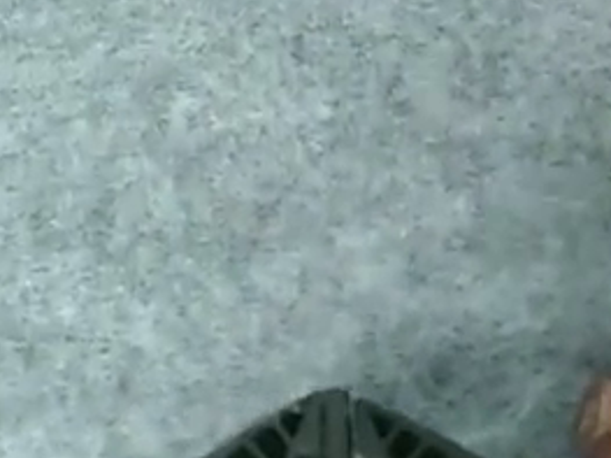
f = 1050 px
| point column 261, row 349 / point column 210, row 187 distance (centimeters) | 3.1 |
| depth reading for point column 331, row 447 (centimeters) | 12.0 |
| point column 384, row 108 camera distance (centimeters) | 18.8 |
| point column 444, row 387 depth (centimeters) | 16.7 |
